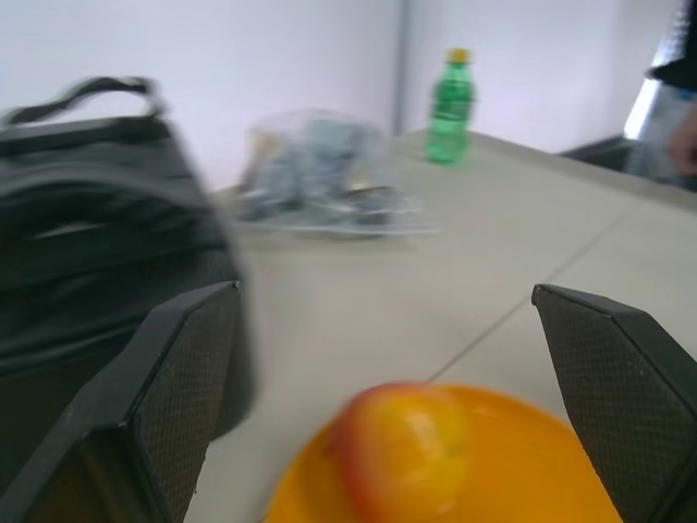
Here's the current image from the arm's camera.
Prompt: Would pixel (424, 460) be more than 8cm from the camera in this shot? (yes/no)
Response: yes

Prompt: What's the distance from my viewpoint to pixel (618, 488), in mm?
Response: 72mm

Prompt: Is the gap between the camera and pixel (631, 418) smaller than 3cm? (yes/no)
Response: no

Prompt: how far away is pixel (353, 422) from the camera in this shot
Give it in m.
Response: 0.219m

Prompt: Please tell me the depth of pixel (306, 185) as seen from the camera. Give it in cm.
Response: 50.4cm

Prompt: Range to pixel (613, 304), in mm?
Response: 82mm

